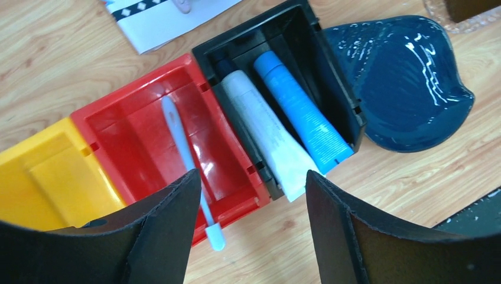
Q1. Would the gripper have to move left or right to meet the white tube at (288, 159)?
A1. Right.

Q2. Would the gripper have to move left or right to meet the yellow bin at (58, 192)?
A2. Left.

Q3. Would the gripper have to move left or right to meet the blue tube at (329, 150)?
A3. Right.

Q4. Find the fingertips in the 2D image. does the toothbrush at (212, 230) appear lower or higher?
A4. Lower.

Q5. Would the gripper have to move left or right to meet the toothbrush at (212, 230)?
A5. Left.

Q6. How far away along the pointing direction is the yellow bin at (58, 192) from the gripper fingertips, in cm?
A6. About 6.2 cm.

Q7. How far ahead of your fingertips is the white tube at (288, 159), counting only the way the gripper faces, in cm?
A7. About 8.1 cm.

